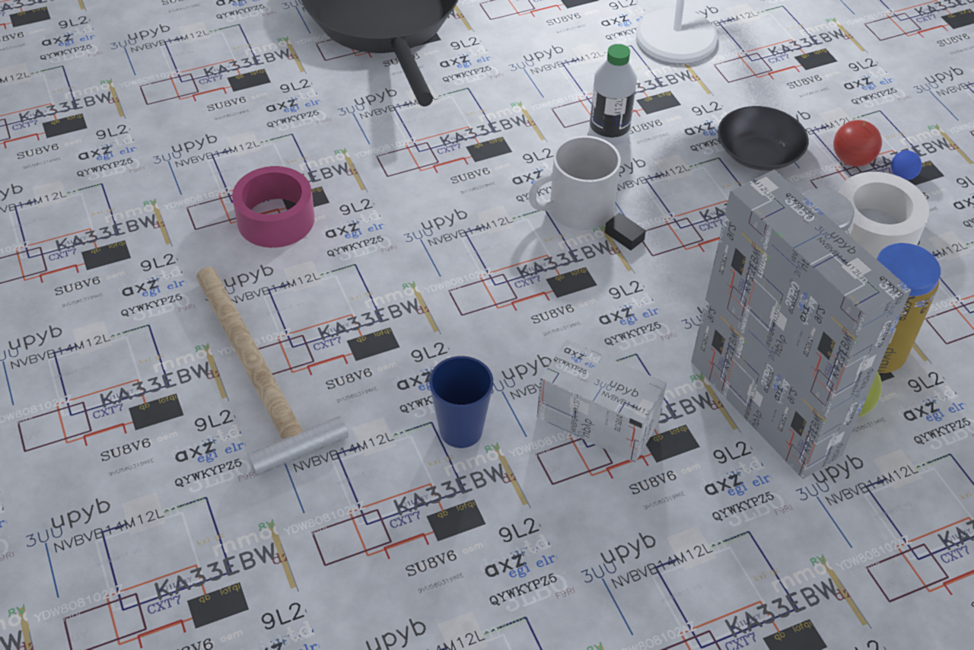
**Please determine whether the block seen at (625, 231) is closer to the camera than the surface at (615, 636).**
Nope

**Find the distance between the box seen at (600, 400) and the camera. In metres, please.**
1.38

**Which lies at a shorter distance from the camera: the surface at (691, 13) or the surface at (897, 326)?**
surface at (897, 326)

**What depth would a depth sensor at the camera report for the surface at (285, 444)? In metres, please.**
1.40

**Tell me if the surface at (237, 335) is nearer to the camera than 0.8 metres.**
Nope

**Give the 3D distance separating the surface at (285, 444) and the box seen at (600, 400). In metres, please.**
0.35

